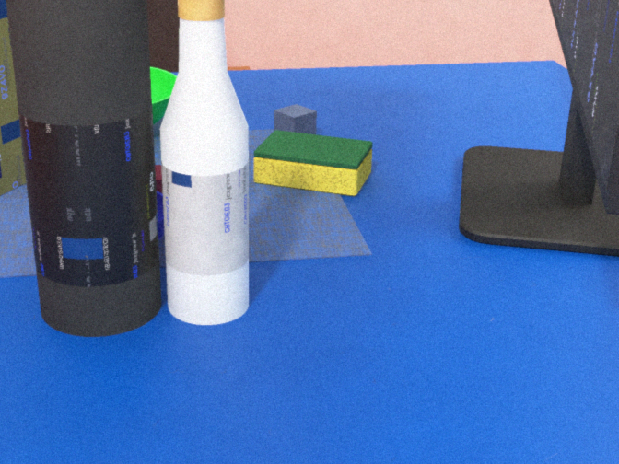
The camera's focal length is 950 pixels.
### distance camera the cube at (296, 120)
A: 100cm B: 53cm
A

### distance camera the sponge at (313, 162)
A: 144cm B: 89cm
B

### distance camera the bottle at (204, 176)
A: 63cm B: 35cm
A

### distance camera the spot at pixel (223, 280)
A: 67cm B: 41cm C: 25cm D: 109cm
A

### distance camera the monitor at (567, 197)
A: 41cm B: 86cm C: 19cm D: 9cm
B

